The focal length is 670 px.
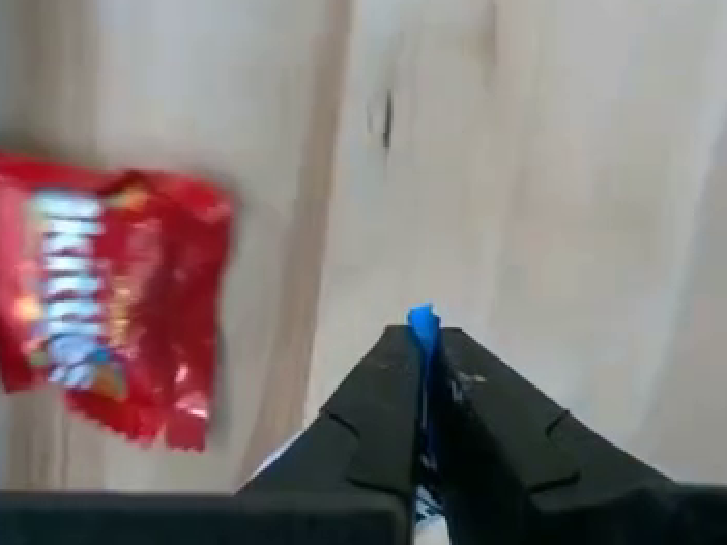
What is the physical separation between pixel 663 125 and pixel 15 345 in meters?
0.172

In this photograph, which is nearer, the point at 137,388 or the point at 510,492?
the point at 510,492

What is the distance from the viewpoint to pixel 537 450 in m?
0.066

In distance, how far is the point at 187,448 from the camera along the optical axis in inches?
7.28

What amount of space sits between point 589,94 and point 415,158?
0.042m

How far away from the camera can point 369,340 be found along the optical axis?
6.90 inches

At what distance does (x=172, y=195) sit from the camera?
0.536ft

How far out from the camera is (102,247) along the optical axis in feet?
0.535

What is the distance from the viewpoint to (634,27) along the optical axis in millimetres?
147

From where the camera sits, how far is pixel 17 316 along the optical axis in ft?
0.563

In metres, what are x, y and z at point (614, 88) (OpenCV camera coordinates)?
(0.057, -0.042, 0.151)

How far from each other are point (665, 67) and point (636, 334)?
63 mm

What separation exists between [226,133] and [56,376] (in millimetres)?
77

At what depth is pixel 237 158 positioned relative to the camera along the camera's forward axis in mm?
167

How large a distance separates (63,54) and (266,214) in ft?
0.213

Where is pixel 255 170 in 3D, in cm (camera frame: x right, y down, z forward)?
(-2.7, -2.6, 16.8)

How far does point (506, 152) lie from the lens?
158mm

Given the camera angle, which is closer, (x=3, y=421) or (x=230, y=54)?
(x=230, y=54)

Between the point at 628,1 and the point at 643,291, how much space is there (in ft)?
0.220

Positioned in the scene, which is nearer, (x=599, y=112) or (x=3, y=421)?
(x=599, y=112)

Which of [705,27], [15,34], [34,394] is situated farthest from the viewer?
[34,394]

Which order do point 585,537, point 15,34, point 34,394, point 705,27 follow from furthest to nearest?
point 34,394
point 15,34
point 705,27
point 585,537

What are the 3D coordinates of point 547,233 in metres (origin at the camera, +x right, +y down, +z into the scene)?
(0.044, -0.010, 0.161)
